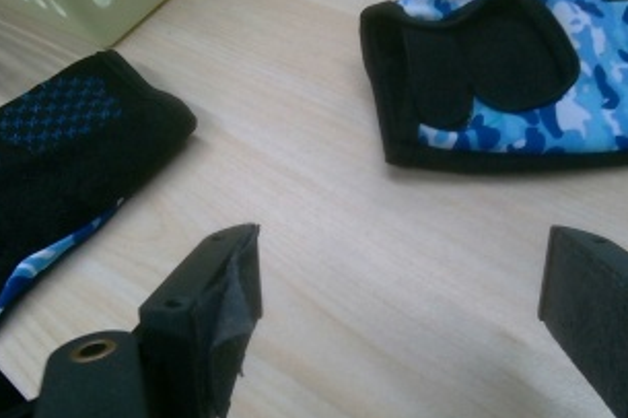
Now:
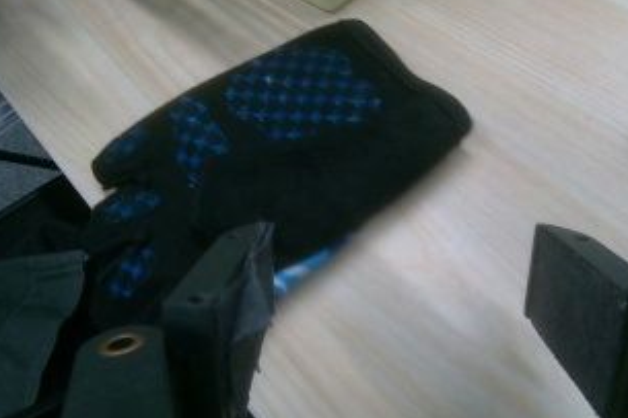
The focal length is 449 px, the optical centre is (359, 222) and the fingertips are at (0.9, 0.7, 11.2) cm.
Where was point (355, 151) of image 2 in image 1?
[89, 152]
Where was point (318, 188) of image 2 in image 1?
[57, 185]
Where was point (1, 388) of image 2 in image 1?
out of view
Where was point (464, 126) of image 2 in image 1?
[188, 121]
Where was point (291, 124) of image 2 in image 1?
[52, 141]
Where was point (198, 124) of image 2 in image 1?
out of view
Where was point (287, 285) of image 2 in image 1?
[34, 266]
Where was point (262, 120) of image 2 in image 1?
[30, 141]
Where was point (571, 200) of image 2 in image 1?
[280, 165]
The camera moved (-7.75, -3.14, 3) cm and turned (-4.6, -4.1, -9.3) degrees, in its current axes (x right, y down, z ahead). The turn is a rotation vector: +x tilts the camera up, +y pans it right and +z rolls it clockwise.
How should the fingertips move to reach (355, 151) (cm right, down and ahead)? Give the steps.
Match in image 1: (89, 152)
Lens distortion: small
Without the rotation = (89, 152) rotated by (4.6, 4.1, 9.3) degrees = (143, 78)
Shift in x = 143 − 355 = -212 px
Pixels from centre = 143 − 359 = -216 px
Depth = (focal length × move right − pixels from centre × move ahead) ÷ shift = (449 × (-7.75) − (-216) × 3) ÷ (-212) = (-3479.75 − (-648)) ÷ (-212) = -2831.75 ÷ (-212) = 13.4 cm
Right of the camera = (x − centre x) × depth ÷ focal length = (355 − 359) × 13.4 ÷ 449 = -0.1 cm
Down from the camera = (y − centre y) × depth ÷ focal length = (151 − 222) × 13.4 ÷ 449 = -2.1 cm
From the fingertips = (right, down, depth) − fingertips = (-0.1, -2.1, 13.4) − (0.9, 0.7, 11.2) = (-1.0, -2.8, 2.2) cm
Between the fingers? no
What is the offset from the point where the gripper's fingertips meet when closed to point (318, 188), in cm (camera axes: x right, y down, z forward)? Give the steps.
Match in image 1: (57, 185)
Lens distortion: small
Without the rotation = (57, 185) rotated by (4.6, 4.1, 9.3) degrees = (110, 106)
Shift in x = 110 − 318 = -208 px
Pixels from centre = 110 − 359 = -249 px
Depth = (focal length × move right − pixels from centre × move ahead) ÷ shift = (449 × (-7.75) − (-249) × 3) ÷ (-208) = (-3479.75 − (-747)) ÷ (-208) = -2732.75 ÷ (-208) = 13.1 cm
Right of the camera = (x − centre x) × depth ÷ focal length = (318 − 359) × 13.1 ÷ 449 = -1.2 cm
Down from the camera = (y − centre y) × depth ÷ focal length = (188 − 222) × 13.1 ÷ 449 = -1.0 cm
From the fingertips = (right, down, depth) − fingertips = (-1.2, -1.0, 13.1) − (0.9, 0.7, 11.2) = (-2.1, -1.7, 1.9) cm
Between the fingers? no
